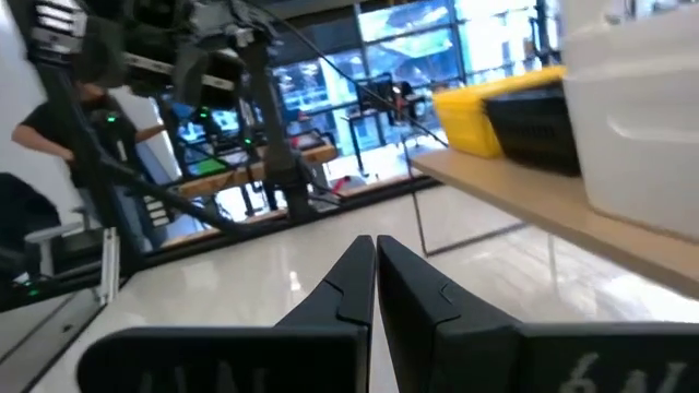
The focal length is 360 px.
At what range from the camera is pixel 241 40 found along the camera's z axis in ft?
2.175

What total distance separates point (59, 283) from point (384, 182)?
780mm

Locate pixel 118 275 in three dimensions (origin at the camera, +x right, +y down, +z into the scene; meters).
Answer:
(-0.479, 0.165, 0.732)

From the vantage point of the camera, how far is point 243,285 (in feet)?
1.912

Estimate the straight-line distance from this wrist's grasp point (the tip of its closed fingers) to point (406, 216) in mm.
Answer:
605

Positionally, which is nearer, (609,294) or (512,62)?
(609,294)

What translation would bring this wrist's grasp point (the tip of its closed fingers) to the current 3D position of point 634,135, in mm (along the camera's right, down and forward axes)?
(125, -47, 57)

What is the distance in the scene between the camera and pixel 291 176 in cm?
75.5

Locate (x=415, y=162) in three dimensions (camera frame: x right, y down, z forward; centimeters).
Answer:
(8.7, -4.5, 46.1)

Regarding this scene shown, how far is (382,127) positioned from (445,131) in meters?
3.230

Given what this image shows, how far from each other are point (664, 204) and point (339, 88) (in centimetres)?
355.4

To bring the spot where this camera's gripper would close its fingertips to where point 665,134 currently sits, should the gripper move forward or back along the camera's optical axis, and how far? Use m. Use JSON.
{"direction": "forward", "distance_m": 0.042}

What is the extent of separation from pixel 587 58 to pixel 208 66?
34.0cm

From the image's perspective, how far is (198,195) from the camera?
78.09 inches

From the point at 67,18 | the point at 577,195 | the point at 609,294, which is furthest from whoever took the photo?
the point at 609,294

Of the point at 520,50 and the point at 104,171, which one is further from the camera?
the point at 520,50

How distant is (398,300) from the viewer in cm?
8.1

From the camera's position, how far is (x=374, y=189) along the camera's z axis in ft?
2.870

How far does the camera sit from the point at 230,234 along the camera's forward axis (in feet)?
2.617

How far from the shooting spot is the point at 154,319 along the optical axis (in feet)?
1.774

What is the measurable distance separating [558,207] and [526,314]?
18.2cm

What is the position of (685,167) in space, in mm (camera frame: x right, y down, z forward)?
(141, -12, 147)

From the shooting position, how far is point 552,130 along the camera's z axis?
0.273 metres

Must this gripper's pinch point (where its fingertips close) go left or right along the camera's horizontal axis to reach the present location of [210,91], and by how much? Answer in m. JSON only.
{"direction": "left", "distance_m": 0.162}

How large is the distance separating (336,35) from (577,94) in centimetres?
389.1

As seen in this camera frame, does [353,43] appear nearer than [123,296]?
No

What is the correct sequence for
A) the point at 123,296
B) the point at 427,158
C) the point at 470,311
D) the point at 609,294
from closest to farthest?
the point at 470,311, the point at 609,294, the point at 427,158, the point at 123,296
